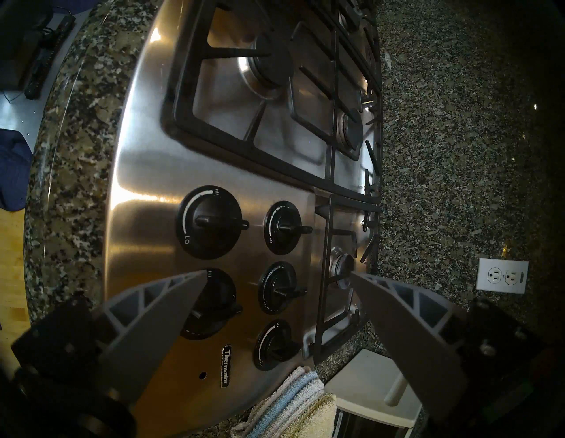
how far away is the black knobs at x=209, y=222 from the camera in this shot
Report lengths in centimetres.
18.7 centimeters
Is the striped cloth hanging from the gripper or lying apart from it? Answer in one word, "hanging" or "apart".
Apart
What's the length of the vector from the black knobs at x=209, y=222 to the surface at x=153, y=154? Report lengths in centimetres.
7.1 centimeters
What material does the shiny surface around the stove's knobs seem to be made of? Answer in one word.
Metal
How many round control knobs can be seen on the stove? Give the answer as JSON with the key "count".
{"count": 5}
